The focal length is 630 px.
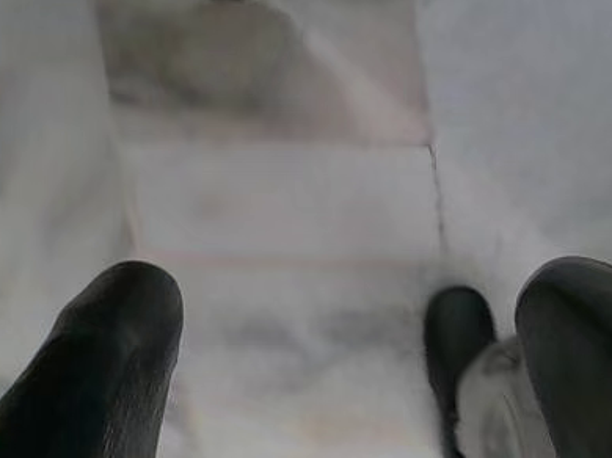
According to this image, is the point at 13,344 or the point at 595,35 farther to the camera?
the point at 13,344

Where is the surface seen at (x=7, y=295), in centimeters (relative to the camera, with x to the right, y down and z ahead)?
(-31.4, 7.0, 66.2)

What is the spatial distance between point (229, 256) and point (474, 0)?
1.107 feet

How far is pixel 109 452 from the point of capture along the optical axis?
0.064 metres

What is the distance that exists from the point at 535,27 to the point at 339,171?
226 millimetres

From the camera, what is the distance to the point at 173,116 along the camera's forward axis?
63.9 centimetres

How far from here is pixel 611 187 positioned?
0.603m

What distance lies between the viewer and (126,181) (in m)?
0.643

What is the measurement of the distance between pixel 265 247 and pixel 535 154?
0.898ft

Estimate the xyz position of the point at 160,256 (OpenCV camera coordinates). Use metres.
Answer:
(-0.147, 0.029, 0.648)

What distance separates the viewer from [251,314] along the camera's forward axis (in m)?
0.641

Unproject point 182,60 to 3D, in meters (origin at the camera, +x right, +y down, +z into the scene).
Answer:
(-0.120, -0.164, 0.635)

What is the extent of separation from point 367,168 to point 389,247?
7.9cm

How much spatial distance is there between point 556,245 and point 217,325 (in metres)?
0.343

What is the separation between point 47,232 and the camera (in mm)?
651

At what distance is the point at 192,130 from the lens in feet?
2.094

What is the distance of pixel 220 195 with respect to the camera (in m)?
0.638

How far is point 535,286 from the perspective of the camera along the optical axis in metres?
0.100

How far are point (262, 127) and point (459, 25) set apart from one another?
0.683 feet
